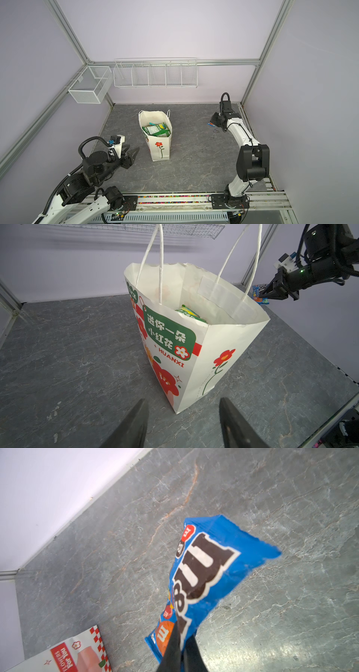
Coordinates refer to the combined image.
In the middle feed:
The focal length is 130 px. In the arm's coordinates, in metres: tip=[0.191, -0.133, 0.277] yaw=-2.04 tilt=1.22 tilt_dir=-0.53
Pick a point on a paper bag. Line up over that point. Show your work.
Paper bag: at (223, 340)
Where the gripper would land: (161, 443)
Offset right in the picture ≈ 0.061 m
Offset up in the picture ≈ 0.083 m
Picture right, in the arm's axes = (cos(yaw), sin(yaw)) = (cos(-2.04), sin(-2.04)) = (-0.452, -0.892)
Picture up, in the arm's axes = (-sin(yaw), cos(yaw)) = (0.892, -0.452)
Move = offset right × picture right + offset up × picture up = 0.061 × (-0.452, -0.892) + 0.083 × (0.892, -0.452) = (0.046, -0.092) m
New position = tip + move = (0.191, -0.133) + (0.046, -0.092) = (0.237, -0.225) m
Length of the move = √(0.046² + (-0.092)²) = 0.103 m
Lined up already (within 0.02 m)? 0.103 ≥ 0.02, so no
